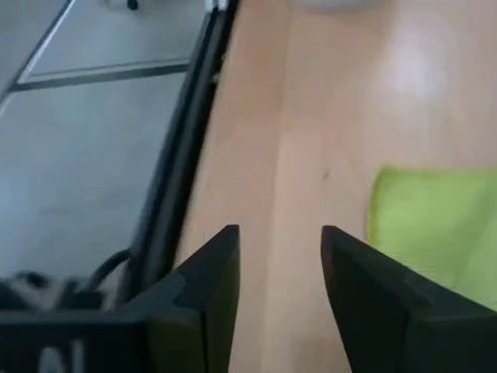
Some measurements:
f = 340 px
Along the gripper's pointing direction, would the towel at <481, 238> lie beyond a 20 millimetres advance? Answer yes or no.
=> Yes.
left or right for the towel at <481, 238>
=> right
